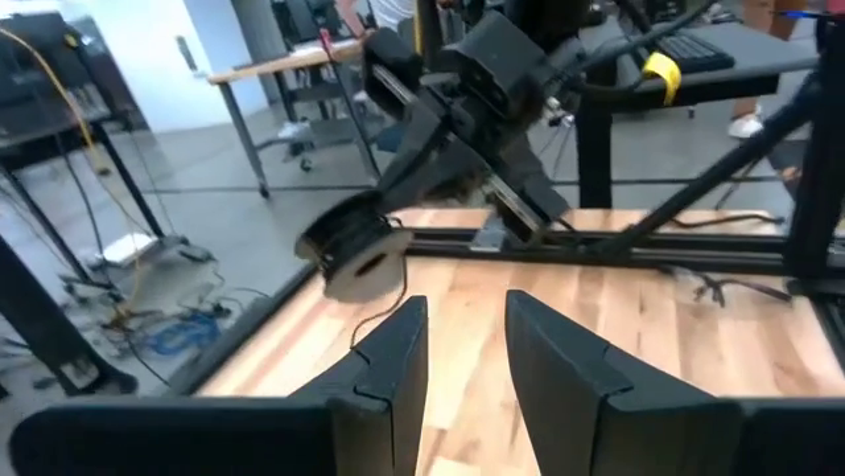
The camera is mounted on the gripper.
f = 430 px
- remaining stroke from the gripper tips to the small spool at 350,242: 15.7 cm
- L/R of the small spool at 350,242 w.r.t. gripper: left
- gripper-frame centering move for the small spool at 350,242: left: 5.8 cm, down: 3.7 cm
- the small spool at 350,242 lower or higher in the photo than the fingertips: higher
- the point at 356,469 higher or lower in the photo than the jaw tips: lower
